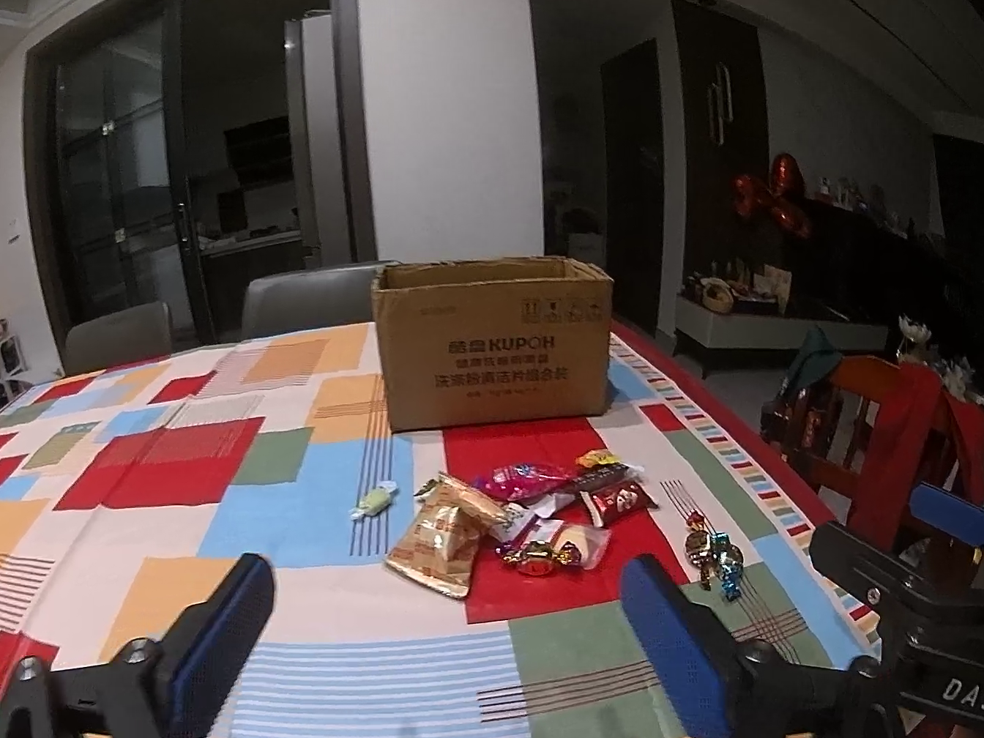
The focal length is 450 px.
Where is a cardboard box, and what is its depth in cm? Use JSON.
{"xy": [498, 339], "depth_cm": 42.1}
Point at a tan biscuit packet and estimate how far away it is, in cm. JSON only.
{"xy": [434, 554], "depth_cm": 29.2}
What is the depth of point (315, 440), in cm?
47.1
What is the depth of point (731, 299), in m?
1.958
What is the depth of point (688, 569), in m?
0.280
